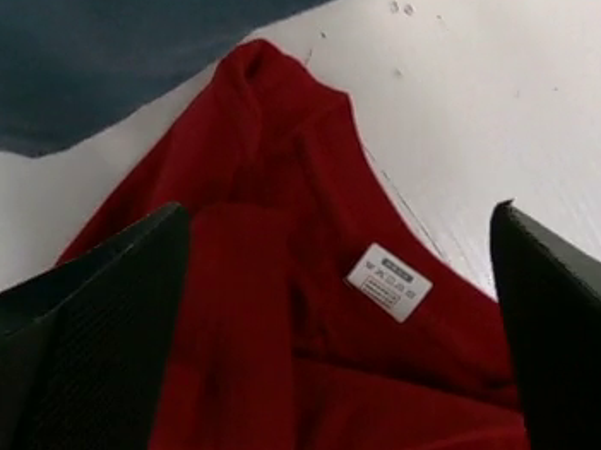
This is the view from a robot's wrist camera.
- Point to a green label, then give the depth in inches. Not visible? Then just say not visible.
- not visible
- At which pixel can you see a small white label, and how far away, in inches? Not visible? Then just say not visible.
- 391,281, 9.3 inches
